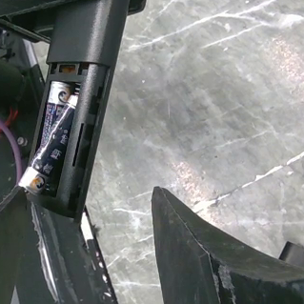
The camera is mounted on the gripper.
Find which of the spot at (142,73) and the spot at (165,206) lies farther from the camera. The spot at (142,73)
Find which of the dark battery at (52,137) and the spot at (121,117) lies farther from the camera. The spot at (121,117)
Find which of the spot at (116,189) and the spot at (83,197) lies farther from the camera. The spot at (116,189)
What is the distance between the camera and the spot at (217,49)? Approx. 37.6 centimeters
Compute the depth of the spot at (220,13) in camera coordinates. Approx. 38.4 centimeters
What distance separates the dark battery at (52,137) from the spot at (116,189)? Approx. 24.7 centimeters
